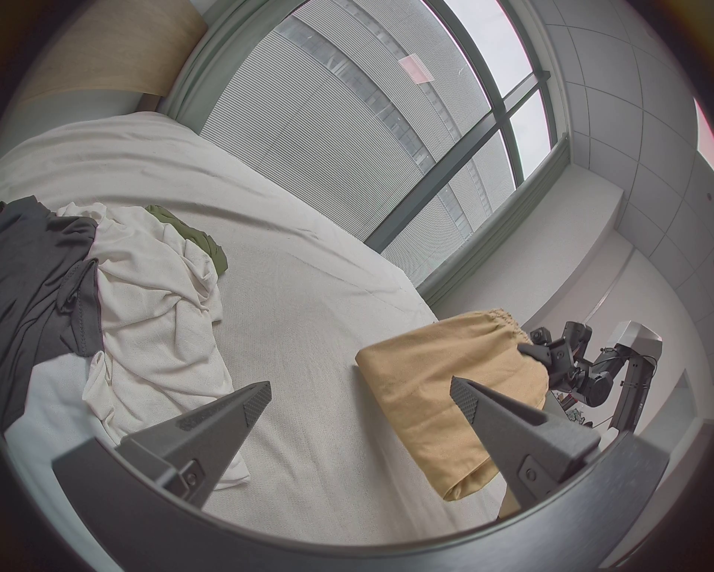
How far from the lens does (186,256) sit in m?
0.190

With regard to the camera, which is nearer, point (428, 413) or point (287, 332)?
point (428, 413)

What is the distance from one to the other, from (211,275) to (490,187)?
205.1 centimetres

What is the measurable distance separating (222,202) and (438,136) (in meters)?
1.469

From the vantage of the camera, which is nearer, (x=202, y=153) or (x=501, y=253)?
(x=202, y=153)

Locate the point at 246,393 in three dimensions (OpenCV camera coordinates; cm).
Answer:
(-4.9, 4.8, 7.2)

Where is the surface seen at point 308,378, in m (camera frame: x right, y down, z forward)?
(-0.069, 0.131, 0.255)

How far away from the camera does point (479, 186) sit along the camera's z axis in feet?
4.517

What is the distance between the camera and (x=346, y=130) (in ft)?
3.089

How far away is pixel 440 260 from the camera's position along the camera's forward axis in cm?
177.4

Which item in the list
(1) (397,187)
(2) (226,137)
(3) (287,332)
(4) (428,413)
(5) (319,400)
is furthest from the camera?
(1) (397,187)

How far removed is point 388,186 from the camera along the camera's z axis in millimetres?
1277

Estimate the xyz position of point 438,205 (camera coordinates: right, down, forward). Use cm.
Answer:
(64.1, -63.4, 137.8)

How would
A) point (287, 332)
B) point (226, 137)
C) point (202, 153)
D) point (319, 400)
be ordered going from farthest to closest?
point (226, 137), point (202, 153), point (287, 332), point (319, 400)

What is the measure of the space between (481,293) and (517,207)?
962 millimetres

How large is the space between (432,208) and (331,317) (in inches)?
53.12

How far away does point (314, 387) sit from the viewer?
0.251 metres

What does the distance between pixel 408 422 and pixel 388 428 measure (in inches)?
3.78

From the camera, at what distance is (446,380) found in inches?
8.86

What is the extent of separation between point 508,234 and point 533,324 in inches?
39.30

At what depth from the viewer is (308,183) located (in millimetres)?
1075

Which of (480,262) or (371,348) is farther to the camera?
(480,262)

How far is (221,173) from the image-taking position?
1.594 ft
